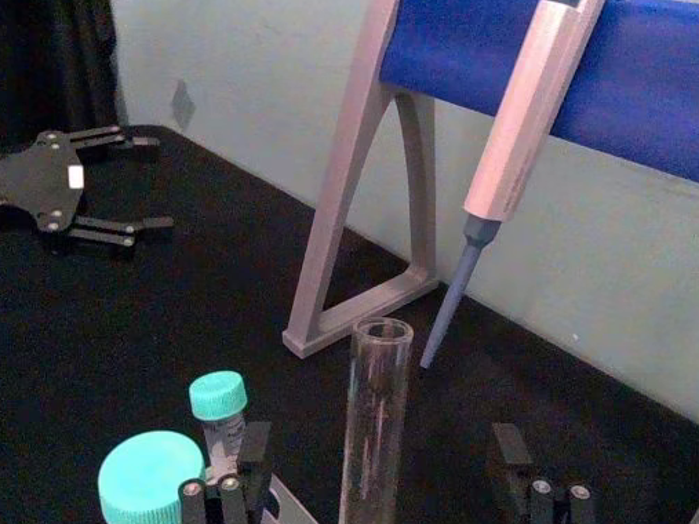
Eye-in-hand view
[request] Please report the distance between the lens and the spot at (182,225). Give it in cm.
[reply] Somewhere near 58.2 cm.
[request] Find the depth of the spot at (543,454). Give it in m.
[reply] Close to 0.353 m.
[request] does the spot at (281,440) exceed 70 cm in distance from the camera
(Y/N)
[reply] N
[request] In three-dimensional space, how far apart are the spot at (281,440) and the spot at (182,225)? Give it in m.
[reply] Looks like 0.311 m.
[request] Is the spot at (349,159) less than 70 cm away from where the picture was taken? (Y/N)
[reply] Y
